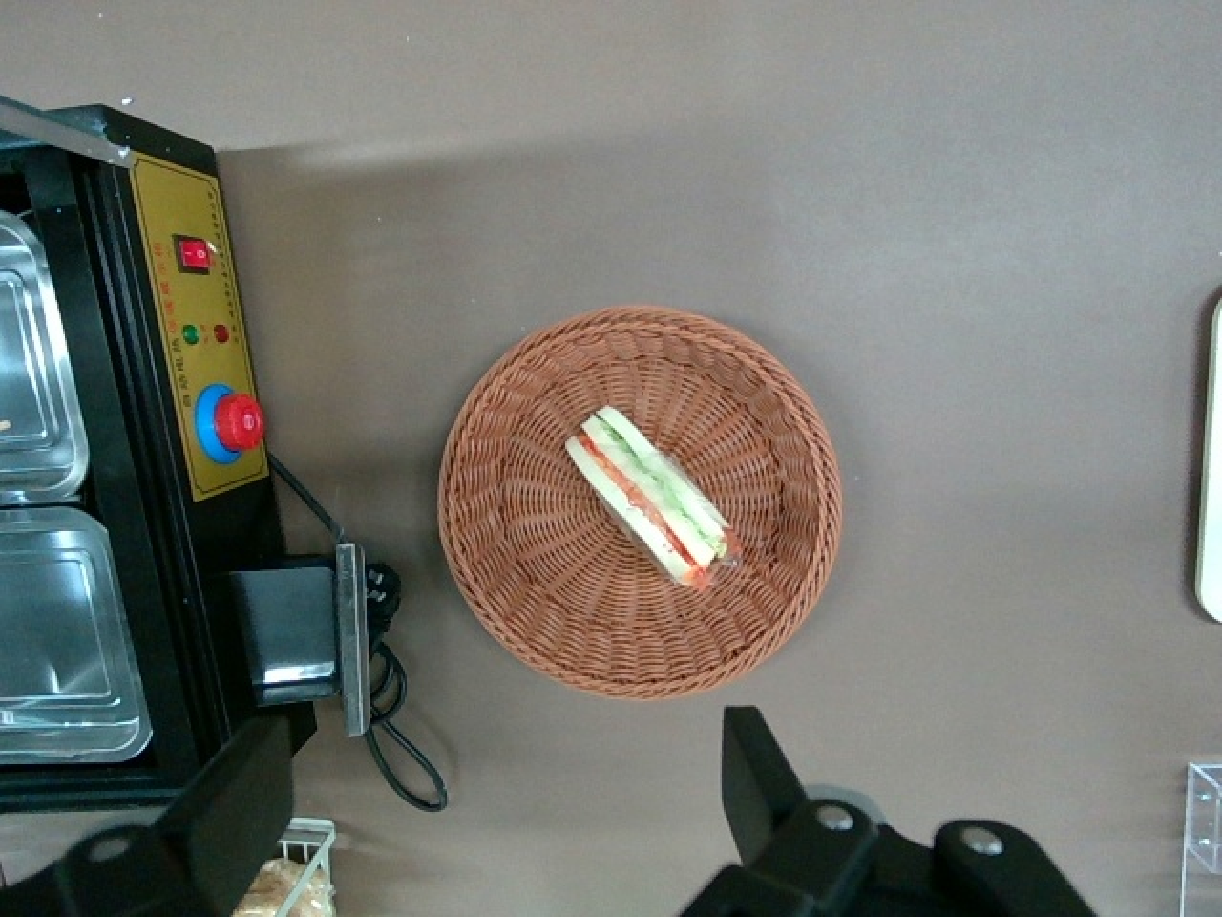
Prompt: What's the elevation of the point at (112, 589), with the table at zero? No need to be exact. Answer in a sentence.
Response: It's 0.11 m up.

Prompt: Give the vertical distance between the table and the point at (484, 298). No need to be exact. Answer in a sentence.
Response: It's 0.00 m up.

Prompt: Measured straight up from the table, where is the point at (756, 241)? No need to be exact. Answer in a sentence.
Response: Its height is 0.00 m.

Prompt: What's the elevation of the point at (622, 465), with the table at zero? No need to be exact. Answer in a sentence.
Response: It's 0.07 m up.

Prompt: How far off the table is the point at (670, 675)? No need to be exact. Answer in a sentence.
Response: It's 0.05 m up.

